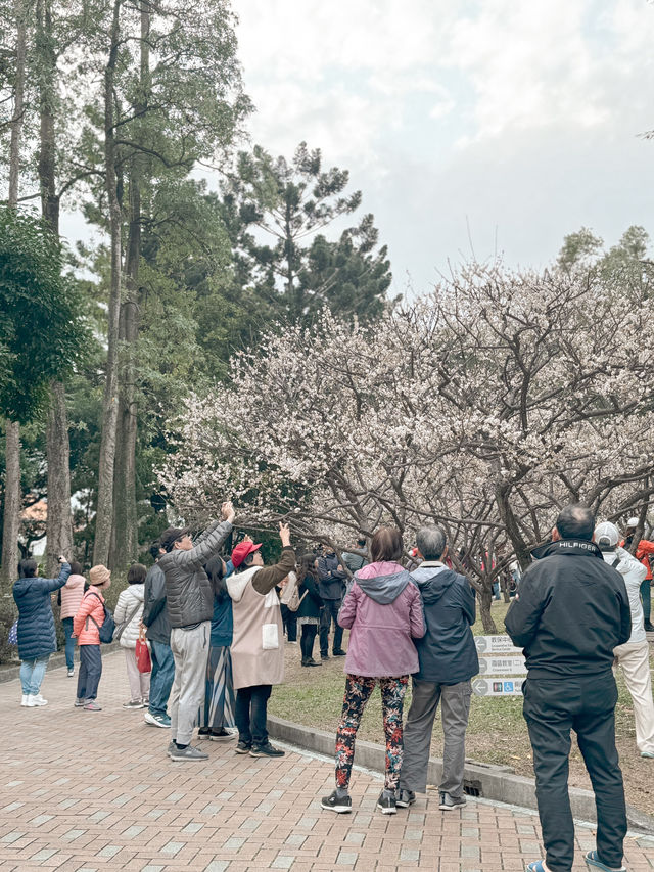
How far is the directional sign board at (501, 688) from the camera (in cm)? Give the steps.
Opposite edges: (472, 687), (522, 687)
Real size ≈ 37.9 cm
Size in pixels = 522 - 472 = 50 px
Focal length ≈ 850 px
Depth = focal length × real size / size in pixels = 850 × 37.9 / 50 = 644.3 cm
